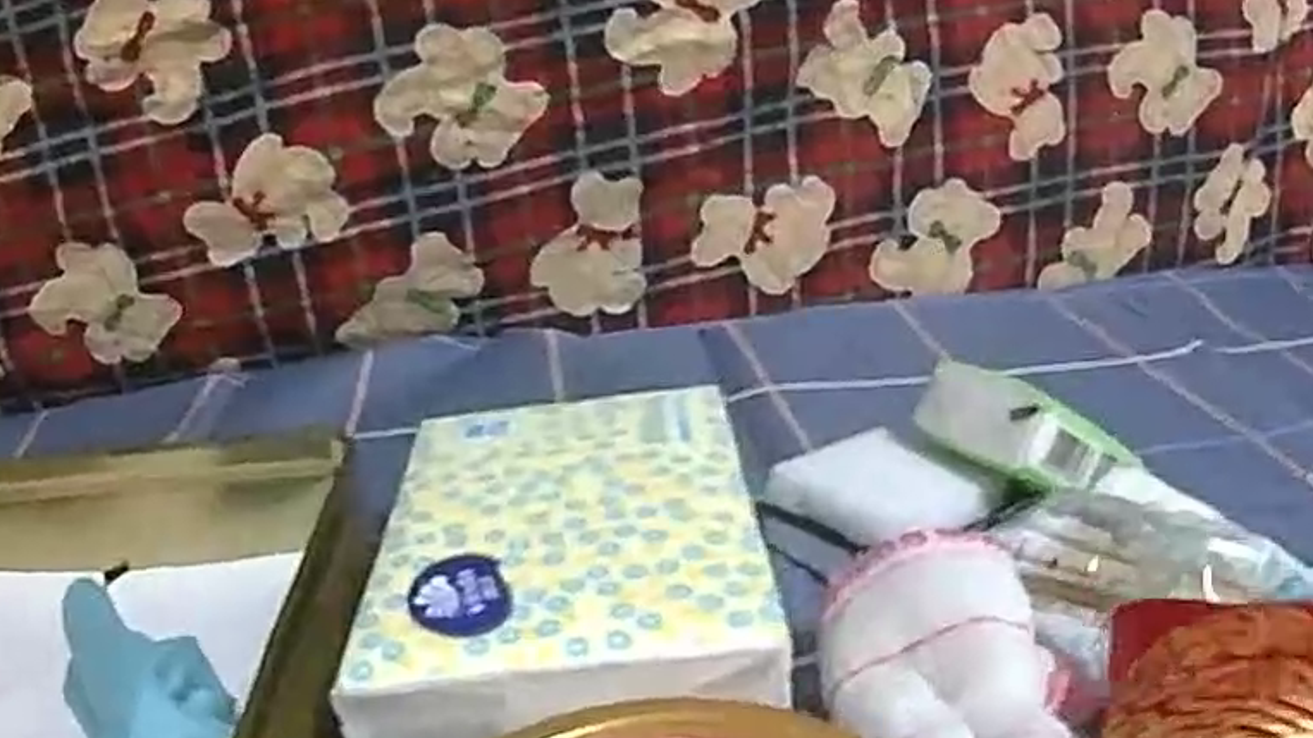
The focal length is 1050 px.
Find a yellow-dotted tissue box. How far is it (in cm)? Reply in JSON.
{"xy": [568, 558], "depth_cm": 22.9}
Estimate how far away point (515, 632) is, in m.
0.21
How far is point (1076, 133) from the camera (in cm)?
52.6
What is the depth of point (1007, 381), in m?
0.30
